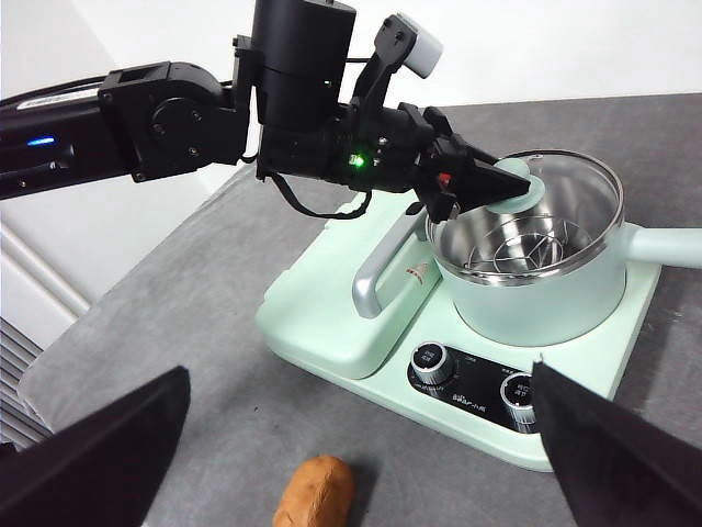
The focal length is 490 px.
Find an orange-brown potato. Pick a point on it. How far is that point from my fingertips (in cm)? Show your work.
Where the fingertips would meet: pixel (363, 380), depth ≈ 12.3 cm
Orange-brown potato: pixel (318, 494), depth ≈ 40.5 cm
Forward = object depth - fingertip depth = 40.5 - 12.3 = 28.2 cm
Right of the fingertips ≈ -3.5 cm
Down from the fingertips ≈ 16.0 cm
Total distance = √(forward² + right² + down²) = √(28.2² + (-3.5)² + 16.0²) = 32.6 cm
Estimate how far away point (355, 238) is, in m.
0.575
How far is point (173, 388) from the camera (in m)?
0.113
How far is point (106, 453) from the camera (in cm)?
8.9
